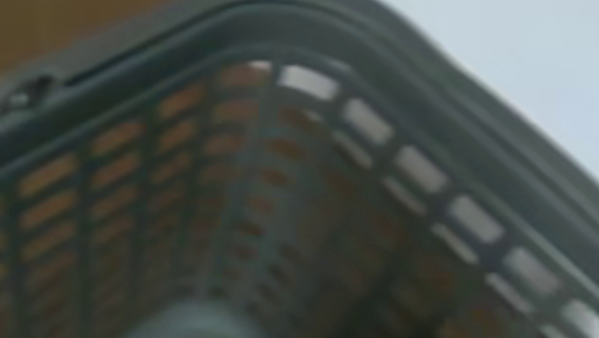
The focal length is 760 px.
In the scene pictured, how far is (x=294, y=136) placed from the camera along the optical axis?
397 millimetres

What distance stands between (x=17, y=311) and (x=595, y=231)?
26.7cm

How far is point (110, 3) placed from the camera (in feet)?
1.78

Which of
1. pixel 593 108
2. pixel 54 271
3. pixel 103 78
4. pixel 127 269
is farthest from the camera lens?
pixel 593 108

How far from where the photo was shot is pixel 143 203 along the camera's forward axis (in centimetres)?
38.0

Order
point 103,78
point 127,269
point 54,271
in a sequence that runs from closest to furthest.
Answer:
point 103,78 < point 54,271 < point 127,269

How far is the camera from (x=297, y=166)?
1.341ft

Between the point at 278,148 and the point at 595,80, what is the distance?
22.7 centimetres

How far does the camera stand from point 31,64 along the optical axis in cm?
29.0

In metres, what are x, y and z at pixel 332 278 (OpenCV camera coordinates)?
(0.019, 0.064, 0.440)

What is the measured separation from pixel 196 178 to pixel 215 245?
0.250ft

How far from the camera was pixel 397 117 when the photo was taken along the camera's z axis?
0.36 m

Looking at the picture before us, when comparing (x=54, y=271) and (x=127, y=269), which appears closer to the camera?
(x=54, y=271)

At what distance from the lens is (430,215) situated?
1.219 ft

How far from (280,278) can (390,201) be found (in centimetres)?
11.6

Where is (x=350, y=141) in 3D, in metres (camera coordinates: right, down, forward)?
(0.026, -0.013, 0.383)

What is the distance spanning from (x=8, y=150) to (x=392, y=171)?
0.589 feet

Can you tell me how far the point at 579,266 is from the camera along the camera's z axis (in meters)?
0.34

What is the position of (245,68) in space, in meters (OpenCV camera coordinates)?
(-0.026, -0.047, 0.372)

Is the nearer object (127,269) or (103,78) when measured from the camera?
(103,78)

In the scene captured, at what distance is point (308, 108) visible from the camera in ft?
1.26

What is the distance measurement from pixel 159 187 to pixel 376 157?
0.11 m
